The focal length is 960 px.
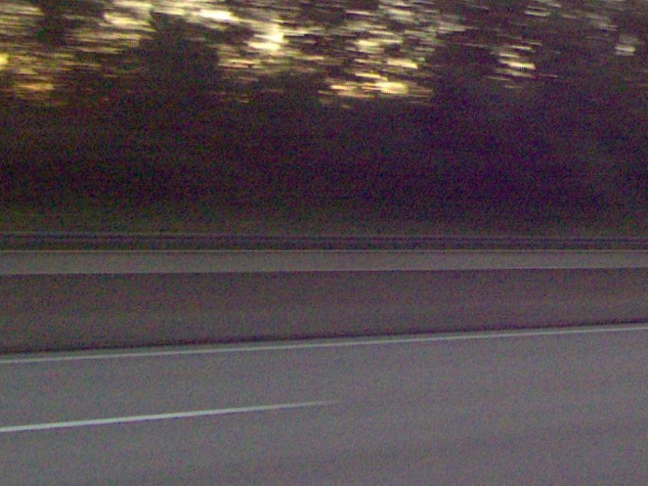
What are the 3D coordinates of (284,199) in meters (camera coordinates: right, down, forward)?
(-1.38, -1.63, 38.78)

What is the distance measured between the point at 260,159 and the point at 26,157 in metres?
8.20

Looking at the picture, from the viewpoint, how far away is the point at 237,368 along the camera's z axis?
33.0ft

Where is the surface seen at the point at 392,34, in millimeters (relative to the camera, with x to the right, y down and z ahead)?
(3320, -9507, 45918)

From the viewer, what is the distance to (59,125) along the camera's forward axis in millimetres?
36535

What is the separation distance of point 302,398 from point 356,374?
1.41 metres

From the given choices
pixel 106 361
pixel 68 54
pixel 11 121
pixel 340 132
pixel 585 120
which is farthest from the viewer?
pixel 585 120

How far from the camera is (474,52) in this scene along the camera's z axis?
160ft

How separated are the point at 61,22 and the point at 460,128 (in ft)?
51.7

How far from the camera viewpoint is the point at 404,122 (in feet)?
133

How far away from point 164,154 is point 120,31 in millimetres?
4659

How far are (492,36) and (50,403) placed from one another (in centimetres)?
4155

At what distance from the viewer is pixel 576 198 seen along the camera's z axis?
43598 millimetres

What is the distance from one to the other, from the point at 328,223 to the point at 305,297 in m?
25.1

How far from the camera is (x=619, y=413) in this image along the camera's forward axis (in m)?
7.37

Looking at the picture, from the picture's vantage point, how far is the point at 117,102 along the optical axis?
37.0 meters

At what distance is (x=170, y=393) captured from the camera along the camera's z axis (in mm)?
8601

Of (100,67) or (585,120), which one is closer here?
(100,67)

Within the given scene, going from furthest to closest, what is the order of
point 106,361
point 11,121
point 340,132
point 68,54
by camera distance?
point 340,132 > point 68,54 > point 11,121 > point 106,361

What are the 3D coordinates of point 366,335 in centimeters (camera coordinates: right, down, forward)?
(58, 116, 1265)

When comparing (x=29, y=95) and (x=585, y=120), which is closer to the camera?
(x=29, y=95)

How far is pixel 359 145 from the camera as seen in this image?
40.0 meters

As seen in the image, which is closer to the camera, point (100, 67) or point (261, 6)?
point (100, 67)
